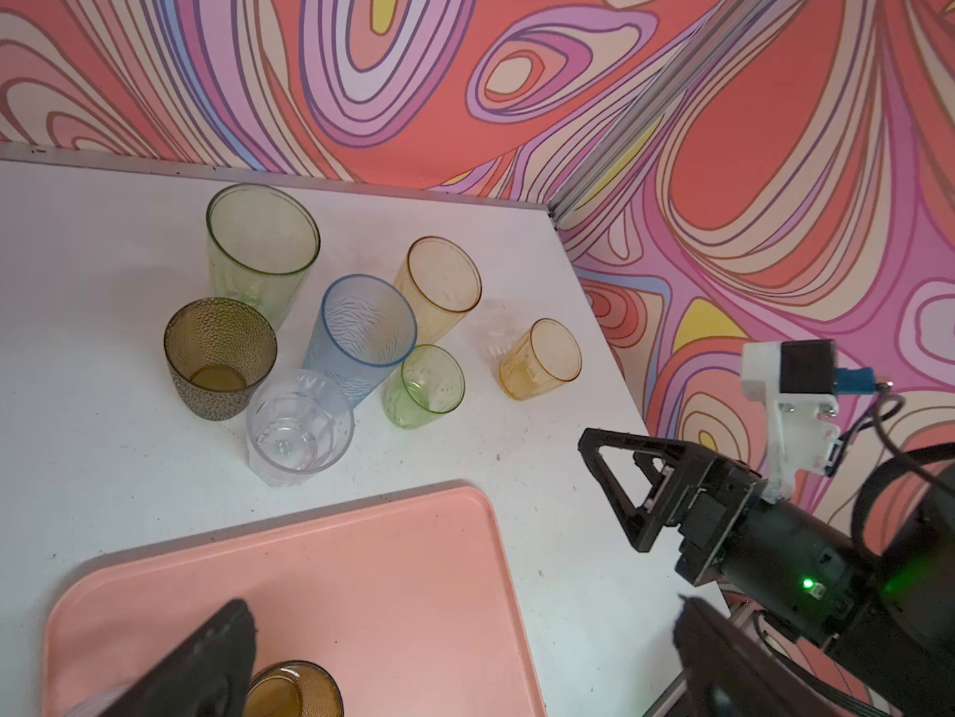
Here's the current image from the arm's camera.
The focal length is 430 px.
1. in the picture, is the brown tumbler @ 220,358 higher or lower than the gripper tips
higher
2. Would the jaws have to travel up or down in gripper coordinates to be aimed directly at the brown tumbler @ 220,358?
down
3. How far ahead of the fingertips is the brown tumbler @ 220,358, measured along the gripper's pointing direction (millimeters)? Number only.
311
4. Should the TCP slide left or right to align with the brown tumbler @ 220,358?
left
